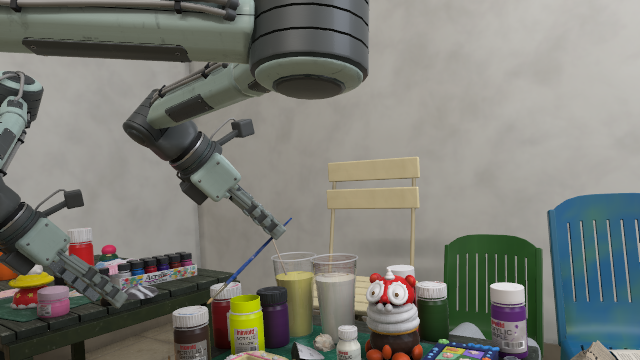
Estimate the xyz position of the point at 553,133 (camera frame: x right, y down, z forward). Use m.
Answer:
(0.841, -0.168, 1.655)

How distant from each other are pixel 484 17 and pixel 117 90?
1736 millimetres

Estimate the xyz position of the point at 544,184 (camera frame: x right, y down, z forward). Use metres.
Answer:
(0.820, 0.016, 1.678)

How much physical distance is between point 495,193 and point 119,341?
187.3 centimetres

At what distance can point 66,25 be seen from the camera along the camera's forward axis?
0.31 m

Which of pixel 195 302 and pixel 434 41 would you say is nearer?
pixel 195 302

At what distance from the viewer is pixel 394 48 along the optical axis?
6.483 ft

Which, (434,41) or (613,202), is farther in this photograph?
(434,41)

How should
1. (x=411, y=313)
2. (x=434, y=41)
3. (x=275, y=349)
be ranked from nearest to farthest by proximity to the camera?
(x=411, y=313) < (x=275, y=349) < (x=434, y=41)

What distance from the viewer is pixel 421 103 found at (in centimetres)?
192.0

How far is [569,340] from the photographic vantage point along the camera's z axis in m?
0.95

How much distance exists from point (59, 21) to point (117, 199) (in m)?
2.14

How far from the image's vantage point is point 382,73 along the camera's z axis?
6.600 feet

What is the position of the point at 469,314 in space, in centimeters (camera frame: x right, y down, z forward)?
(42.3, 38.0, 129.9)

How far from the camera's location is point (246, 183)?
247.5cm

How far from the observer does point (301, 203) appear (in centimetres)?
228.1

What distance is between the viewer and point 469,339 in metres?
0.90

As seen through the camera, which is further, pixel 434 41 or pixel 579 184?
pixel 434 41

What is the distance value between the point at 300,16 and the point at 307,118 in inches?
76.94

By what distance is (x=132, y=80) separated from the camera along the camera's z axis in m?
2.37

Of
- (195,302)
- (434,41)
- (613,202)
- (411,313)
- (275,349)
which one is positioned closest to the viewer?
(411,313)

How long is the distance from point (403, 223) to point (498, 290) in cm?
119.2

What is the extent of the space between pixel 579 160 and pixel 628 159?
0.14 metres
